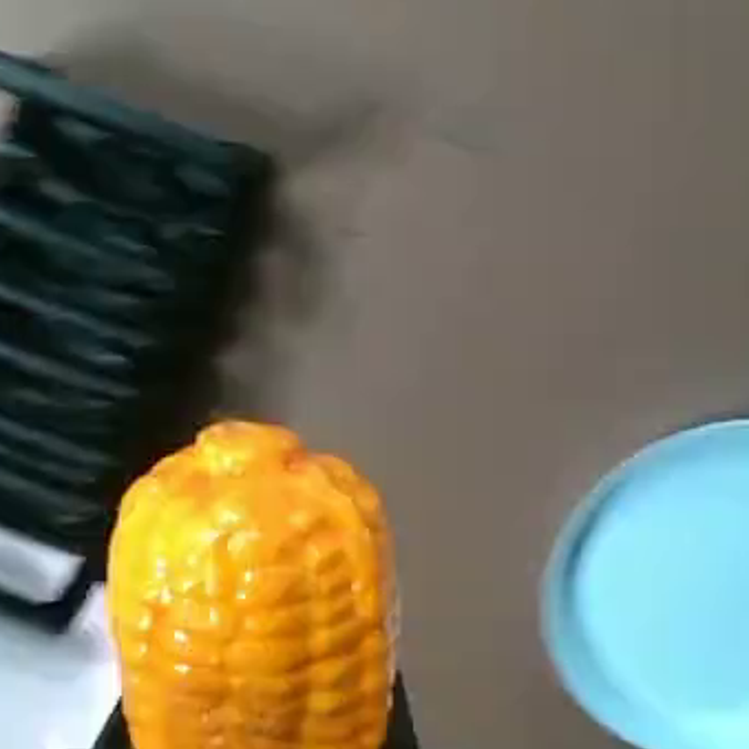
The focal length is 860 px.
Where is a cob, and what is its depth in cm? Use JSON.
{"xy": [257, 626], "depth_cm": 10.8}
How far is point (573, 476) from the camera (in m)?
0.419
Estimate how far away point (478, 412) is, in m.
0.414
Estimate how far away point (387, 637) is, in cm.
12.1
